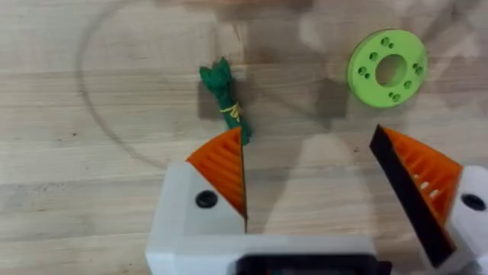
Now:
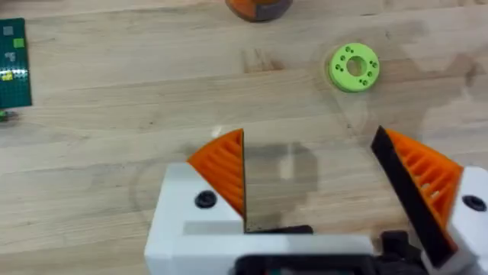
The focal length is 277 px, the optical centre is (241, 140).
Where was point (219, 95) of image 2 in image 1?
[176, 97]
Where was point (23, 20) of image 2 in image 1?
out of view
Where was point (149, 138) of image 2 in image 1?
[76, 154]
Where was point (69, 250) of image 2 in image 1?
out of view
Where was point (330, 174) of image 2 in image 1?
[318, 206]
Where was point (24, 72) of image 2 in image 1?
out of view
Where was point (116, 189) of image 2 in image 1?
[40, 213]
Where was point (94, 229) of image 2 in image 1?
[23, 254]
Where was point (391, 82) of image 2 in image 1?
[433, 93]
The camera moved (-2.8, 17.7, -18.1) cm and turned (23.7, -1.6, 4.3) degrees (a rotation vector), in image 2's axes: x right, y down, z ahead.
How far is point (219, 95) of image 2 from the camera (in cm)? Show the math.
In image 1: (176, 97)
Lens distortion: small
With the camera's turn undone = (176, 97) rotated by (-23.7, 1.6, -4.3) degrees = (184, 218)
Disparity in y = 218 - 95 = 123 px
Pixels from centre = 218 - 140 = 78 px
Depth = (focal length * move down - pixels from centre * move ahead) / disparity = (277 * 17.7 - 78 * (-18.1)) / 123 = (4902.9 - (-1411.8)) / 123 = 6314.7 / 123 = 51.3 cm
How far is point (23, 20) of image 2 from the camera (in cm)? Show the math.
In image 1: out of view, so can't triangulate
Depth: about 49.8 cm
